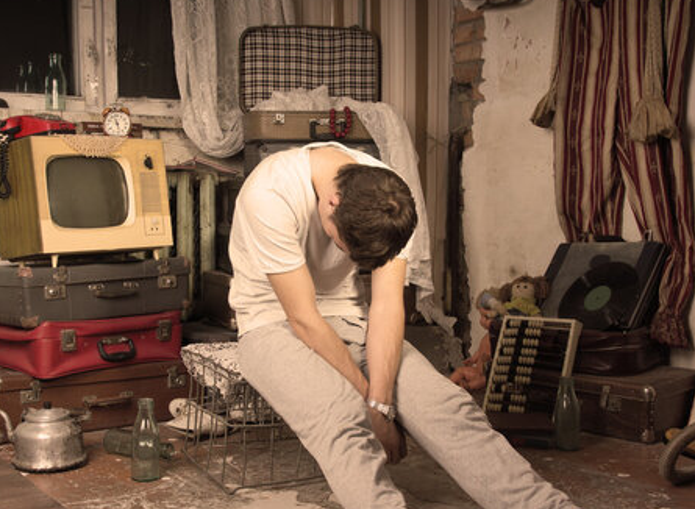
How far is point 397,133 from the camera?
399 centimetres

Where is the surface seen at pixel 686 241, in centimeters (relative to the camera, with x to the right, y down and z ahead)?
(127, -5, 346)

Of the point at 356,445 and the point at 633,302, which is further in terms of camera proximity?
the point at 633,302

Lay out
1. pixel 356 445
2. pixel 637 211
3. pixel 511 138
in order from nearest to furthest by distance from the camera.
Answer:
1. pixel 356 445
2. pixel 637 211
3. pixel 511 138

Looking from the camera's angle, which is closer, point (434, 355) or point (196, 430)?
point (196, 430)

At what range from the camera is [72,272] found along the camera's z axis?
322cm

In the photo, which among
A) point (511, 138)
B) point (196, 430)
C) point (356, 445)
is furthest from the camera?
point (511, 138)

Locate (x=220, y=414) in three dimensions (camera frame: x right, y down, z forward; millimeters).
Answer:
(-412, 522, 3002)

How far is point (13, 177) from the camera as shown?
130 inches

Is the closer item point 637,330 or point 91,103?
point 637,330

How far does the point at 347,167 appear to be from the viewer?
204 centimetres

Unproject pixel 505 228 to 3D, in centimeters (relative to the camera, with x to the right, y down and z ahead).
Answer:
(74, -12, 432)

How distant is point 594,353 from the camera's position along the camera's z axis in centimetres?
334

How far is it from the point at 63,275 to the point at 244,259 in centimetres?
107

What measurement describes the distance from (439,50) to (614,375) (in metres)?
2.01

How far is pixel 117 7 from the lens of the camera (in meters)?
4.25

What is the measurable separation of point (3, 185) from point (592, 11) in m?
2.41

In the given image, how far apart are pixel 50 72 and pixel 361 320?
2.35 metres

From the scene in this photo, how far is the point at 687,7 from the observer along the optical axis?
134 inches

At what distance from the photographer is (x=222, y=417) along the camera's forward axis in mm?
2902

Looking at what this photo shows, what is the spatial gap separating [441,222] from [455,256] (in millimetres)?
195

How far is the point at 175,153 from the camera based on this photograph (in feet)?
14.0

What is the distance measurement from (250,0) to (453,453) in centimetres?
289
